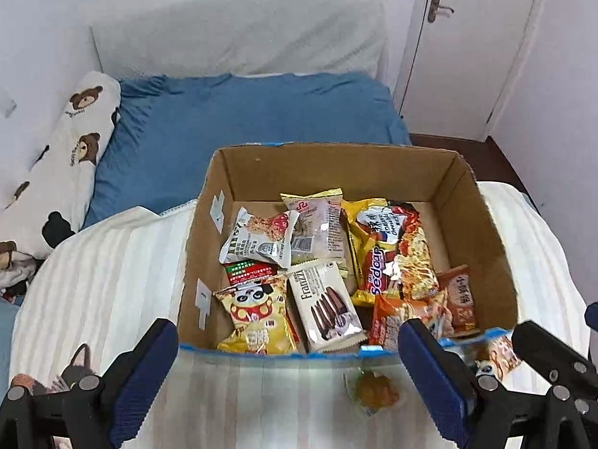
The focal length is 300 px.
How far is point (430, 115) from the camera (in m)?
1.586
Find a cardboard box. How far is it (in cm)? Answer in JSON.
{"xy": [248, 176], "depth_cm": 39.7}
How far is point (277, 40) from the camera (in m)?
1.136
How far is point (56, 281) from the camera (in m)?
0.357
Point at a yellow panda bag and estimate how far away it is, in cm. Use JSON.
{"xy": [256, 306], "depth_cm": 30.5}
